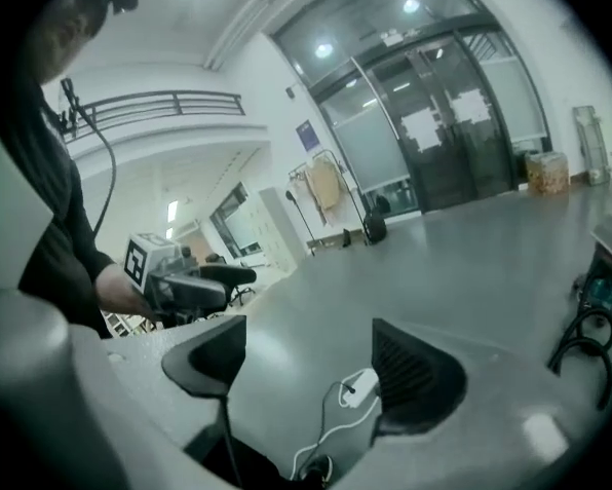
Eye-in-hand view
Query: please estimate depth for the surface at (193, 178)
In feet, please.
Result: 9.3
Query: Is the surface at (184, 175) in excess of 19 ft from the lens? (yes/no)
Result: No.
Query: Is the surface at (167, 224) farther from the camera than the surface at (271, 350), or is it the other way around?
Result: surface at (167, 224)
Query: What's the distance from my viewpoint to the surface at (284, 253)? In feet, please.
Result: 11.2
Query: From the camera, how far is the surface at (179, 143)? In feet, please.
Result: 4.7
